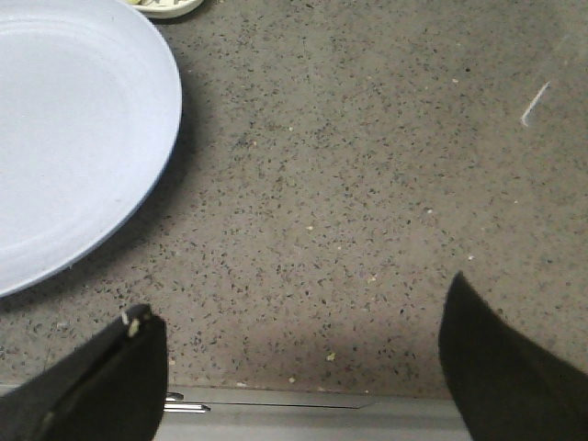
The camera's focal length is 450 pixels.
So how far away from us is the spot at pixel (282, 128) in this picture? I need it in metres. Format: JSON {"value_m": 0.294}
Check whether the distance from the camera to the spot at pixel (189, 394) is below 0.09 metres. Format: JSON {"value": false}
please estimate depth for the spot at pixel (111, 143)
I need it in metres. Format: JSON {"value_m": 0.281}
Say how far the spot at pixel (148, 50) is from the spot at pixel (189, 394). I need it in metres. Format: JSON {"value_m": 0.207}
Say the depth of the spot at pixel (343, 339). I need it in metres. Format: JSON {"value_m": 0.234}
